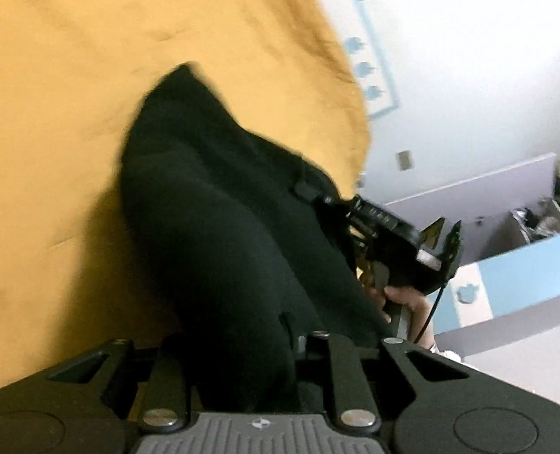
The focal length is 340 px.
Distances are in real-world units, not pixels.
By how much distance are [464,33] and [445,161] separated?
0.97 meters

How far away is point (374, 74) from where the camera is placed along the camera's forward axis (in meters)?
1.89

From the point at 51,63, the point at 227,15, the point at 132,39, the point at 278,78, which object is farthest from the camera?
the point at 278,78

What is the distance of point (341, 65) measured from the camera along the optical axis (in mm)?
1620

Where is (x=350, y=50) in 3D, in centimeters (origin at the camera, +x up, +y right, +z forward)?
(106.7, 43.3, 179.2)

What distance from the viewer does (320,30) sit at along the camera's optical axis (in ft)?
4.76

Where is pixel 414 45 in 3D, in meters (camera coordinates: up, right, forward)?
(1.133, 0.847, 1.746)

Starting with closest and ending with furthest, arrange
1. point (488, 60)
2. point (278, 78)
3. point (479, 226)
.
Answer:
point (278, 78) < point (488, 60) < point (479, 226)

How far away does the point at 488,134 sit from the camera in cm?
203.8

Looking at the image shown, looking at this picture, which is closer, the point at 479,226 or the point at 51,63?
the point at 51,63

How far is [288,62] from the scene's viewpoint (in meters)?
1.14

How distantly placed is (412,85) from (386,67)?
0.731 feet

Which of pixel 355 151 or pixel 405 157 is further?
pixel 405 157

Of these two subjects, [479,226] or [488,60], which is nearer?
[488,60]

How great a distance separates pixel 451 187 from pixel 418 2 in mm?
1196

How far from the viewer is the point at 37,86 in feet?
0.49

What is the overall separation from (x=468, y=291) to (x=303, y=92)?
1463 mm

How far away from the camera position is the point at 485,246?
7.297 ft

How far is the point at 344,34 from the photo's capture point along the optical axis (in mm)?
1733

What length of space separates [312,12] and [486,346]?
2246 mm

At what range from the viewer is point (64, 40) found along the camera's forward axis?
0.18m

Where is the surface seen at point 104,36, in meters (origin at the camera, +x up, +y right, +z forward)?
(0.170, -0.152, 0.230)

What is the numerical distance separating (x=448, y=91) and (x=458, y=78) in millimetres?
120
